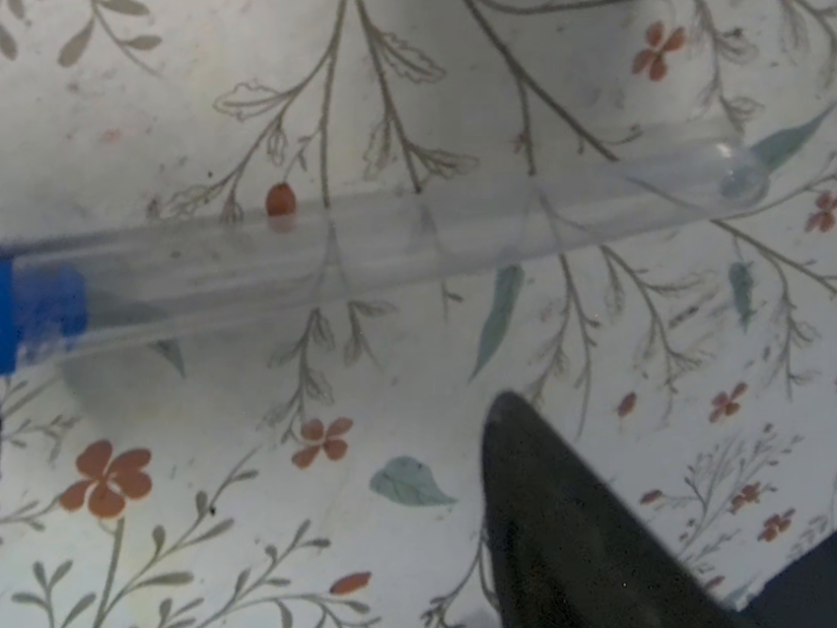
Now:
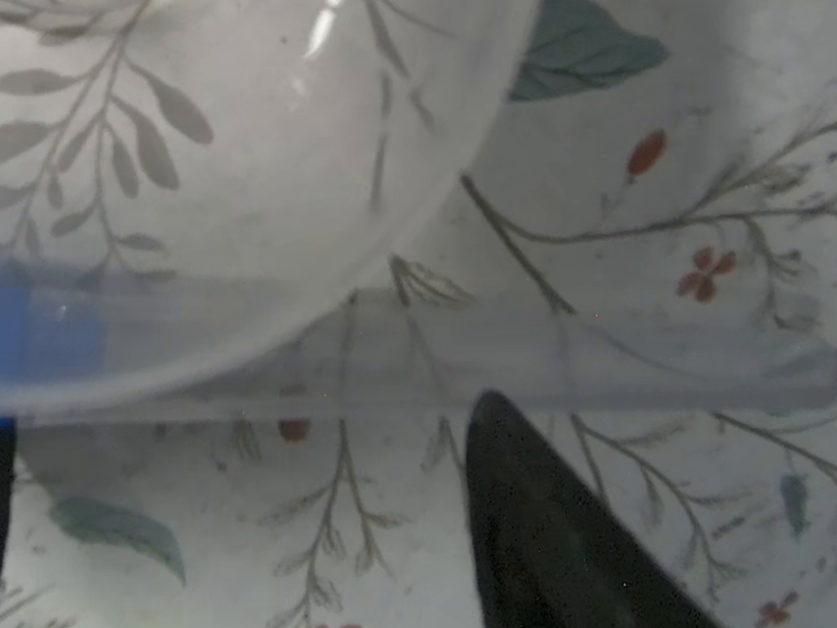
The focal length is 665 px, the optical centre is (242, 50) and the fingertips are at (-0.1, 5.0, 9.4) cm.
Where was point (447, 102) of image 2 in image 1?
out of view
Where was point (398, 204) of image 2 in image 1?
out of view
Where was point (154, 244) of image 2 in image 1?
[137, 8]
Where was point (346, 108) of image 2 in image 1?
out of view
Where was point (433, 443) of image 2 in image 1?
[415, 234]
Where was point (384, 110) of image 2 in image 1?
out of view
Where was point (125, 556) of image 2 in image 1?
[125, 347]
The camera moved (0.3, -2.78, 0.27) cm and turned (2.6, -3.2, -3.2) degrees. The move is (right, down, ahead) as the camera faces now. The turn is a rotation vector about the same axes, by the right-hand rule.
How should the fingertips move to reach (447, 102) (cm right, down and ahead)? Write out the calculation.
In image 1: out of view, so can't triangulate
Estimated depth ≈ 9.6 cm
Right of the camera = (x - centre x) * depth / focal length = (447 - 242) * 9.6 / 665 = 3.0 cm
Down from the camera = (y - centre y) * depth / focal length = (102 - 50) * 9.6 / 665 = 0.8 cm
Offset = (right, down, depth) - fingertips = (3.0, 0.8, 9.6) - (-0.1, 5.0, 9.4) = (3.1, -4.2, 0.2) cm
If I closed now, would that point be between the fingertips? no
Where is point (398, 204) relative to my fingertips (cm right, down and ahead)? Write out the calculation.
In image 1: out of view, so can't triangulate
Estimated depth ≈ 10.0 cm
Right of the camera = (x - centre x) * depth / focal length = (398 - 242) * 10.0 / 665 = 2.3 cm
Down from the camera = (y - centre y) * depth / focal length = (204 - 50) * 10.0 / 665 = 2.3 cm
Offset = (right, down, depth) - fingertips = (2.3, 2.3, 10.0) - (-0.1, 5.0, 9.4) = (2.4, -2.7, 0.6) cm
If I closed now, would that point be between the fingertips? no
